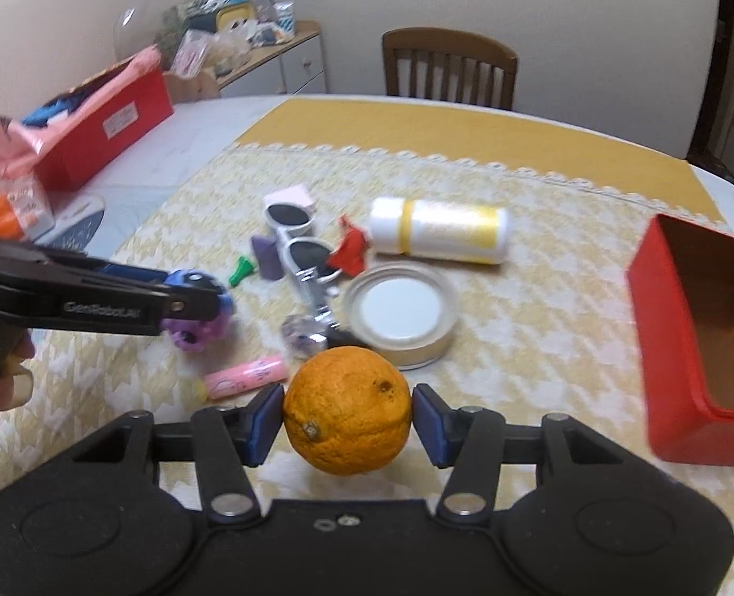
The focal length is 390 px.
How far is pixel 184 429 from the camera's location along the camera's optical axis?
8.8 centimetres

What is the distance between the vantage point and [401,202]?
0.30 metres

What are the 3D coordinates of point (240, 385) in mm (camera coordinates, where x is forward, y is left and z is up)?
(234, 79, -55)

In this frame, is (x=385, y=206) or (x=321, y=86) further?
(x=321, y=86)

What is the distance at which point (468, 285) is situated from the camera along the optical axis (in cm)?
29.7

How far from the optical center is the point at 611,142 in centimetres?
46.4

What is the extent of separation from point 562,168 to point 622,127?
937 millimetres

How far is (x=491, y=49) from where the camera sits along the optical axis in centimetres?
85.1

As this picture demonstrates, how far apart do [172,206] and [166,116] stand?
1.254 ft

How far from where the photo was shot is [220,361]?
10.30 inches

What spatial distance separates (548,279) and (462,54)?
3.059ft

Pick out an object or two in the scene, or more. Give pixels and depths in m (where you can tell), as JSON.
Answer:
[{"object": "shallow round metal lid", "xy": [400, 312], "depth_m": 0.258}, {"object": "smooth pink tube", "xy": [246, 375], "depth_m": 0.236}, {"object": "orange", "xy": [348, 409], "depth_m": 0.116}, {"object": "woven yellow houndstooth cloth", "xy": [544, 309], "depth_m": 0.276}, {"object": "open red rectangular tin", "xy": [708, 340]}]

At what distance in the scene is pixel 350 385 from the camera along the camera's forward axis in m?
0.12

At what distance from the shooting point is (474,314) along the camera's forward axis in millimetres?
277

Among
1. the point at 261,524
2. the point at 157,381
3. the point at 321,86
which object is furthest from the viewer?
the point at 321,86

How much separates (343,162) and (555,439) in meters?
0.41

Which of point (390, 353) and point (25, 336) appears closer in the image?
point (25, 336)

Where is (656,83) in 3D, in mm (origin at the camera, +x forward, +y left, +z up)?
(848, -919, 667)
